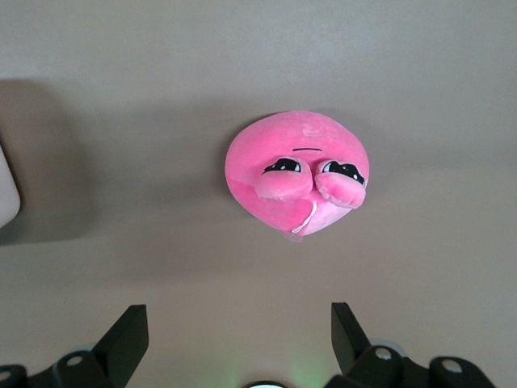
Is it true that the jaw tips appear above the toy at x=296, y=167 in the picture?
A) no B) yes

A)

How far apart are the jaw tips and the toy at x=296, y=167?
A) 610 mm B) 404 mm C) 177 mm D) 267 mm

C)

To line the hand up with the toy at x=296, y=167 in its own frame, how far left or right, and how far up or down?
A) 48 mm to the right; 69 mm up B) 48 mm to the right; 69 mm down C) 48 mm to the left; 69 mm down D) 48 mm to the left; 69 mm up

A)

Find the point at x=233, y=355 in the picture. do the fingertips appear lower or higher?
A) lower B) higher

B)

